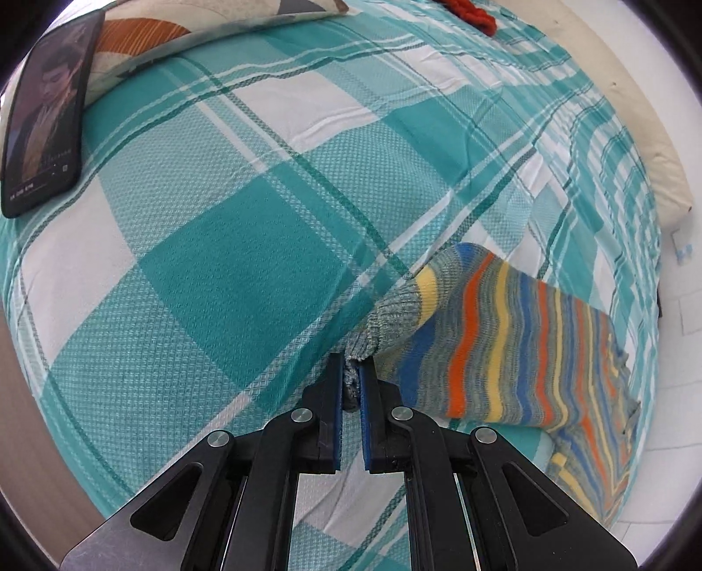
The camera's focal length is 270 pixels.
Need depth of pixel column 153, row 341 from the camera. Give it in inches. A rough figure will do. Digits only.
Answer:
3
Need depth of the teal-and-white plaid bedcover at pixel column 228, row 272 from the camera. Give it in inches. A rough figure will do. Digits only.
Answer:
4
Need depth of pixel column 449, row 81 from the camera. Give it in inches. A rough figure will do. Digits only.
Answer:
8
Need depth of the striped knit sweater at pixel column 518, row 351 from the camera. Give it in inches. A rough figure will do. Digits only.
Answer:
5
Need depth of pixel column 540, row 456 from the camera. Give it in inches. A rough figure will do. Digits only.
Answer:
6
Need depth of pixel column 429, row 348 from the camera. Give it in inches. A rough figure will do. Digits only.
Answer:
5
